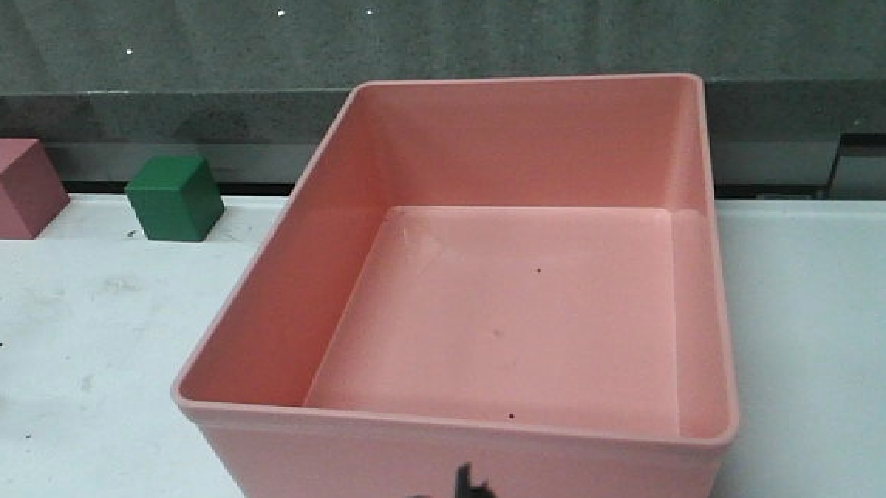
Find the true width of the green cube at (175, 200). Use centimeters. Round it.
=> Around 7 cm, I'd say.
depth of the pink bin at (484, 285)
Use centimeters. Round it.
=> It's about 53 cm away.
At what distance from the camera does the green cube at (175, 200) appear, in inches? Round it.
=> It's 23 in away.
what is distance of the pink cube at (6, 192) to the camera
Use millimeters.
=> It's 612 mm away.
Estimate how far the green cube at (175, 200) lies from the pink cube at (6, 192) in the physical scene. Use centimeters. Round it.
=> Approximately 15 cm.
